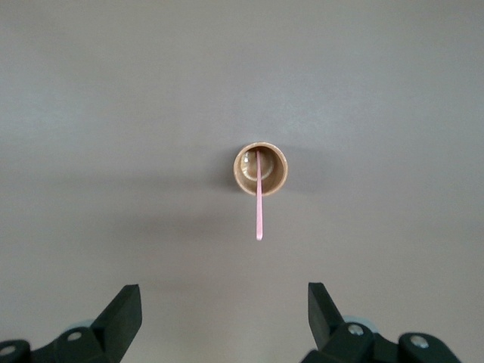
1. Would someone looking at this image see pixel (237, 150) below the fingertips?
No.
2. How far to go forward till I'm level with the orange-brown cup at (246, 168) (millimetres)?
Approx. 406 mm.
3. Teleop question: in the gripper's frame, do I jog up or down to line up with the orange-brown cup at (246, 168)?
Up.
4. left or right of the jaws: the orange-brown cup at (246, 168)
Right.
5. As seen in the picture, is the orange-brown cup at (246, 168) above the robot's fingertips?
Yes.
